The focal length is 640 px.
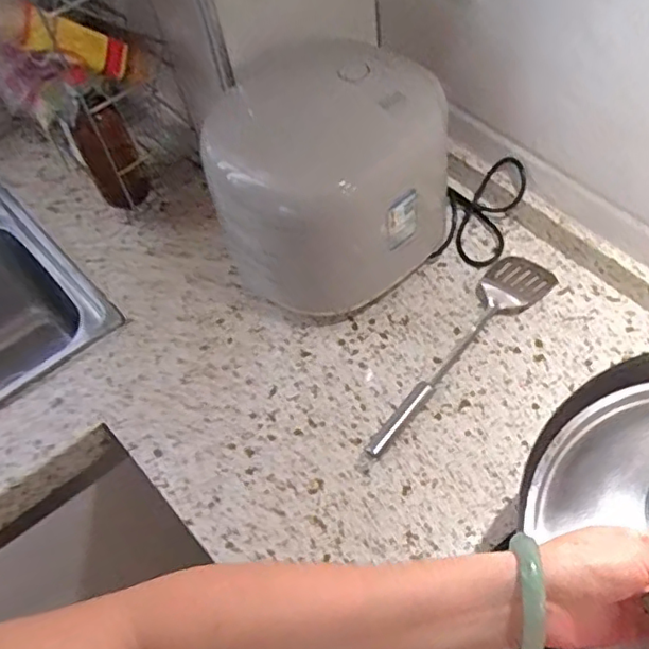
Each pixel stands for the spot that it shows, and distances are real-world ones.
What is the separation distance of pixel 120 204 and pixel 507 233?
0.527 m

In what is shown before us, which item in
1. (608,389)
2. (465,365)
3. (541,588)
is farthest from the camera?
(465,365)

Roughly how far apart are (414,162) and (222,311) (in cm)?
31.0

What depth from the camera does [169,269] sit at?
93.6cm

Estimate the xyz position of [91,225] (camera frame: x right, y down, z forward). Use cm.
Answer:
(-32.6, -13.0, 99.0)

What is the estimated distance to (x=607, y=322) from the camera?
30.77 inches

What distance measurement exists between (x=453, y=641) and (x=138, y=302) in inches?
26.74

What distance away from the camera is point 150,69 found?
872mm

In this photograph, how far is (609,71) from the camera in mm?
706

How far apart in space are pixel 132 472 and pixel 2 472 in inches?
5.81

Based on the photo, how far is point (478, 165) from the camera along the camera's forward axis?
0.913m

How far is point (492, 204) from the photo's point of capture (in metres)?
0.894

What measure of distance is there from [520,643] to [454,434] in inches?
15.51

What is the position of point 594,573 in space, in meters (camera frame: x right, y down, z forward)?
(0.145, 0.133, 0.317)

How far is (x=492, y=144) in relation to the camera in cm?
88.7

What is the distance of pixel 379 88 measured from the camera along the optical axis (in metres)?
0.757

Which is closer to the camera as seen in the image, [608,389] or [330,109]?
[608,389]

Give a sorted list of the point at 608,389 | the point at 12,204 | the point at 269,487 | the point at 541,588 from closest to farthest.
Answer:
the point at 541,588, the point at 608,389, the point at 269,487, the point at 12,204

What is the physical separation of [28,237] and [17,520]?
408 millimetres

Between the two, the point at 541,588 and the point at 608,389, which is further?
the point at 608,389

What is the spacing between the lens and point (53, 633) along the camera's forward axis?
0.993 ft

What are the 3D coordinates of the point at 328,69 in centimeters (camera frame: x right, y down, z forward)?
(0.8, -26.6, 76.6)

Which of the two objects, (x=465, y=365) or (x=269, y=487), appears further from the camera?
(x=465, y=365)
